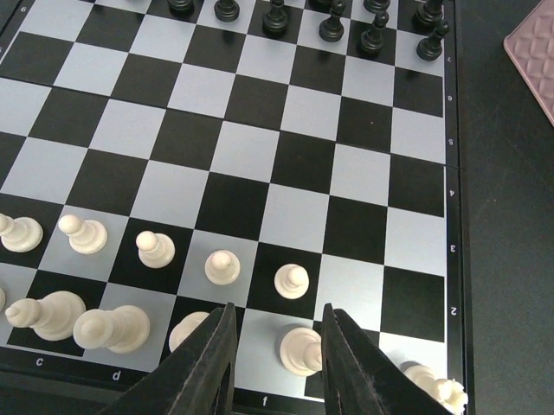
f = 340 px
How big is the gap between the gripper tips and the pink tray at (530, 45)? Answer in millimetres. 264 mm
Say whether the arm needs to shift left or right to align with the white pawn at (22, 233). Left
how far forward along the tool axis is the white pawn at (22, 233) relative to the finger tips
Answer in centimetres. 5.6 cm
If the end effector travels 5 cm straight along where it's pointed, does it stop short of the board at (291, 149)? Yes
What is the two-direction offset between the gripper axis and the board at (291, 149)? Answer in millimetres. 5 mm right, 22 mm up
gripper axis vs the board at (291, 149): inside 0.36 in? No
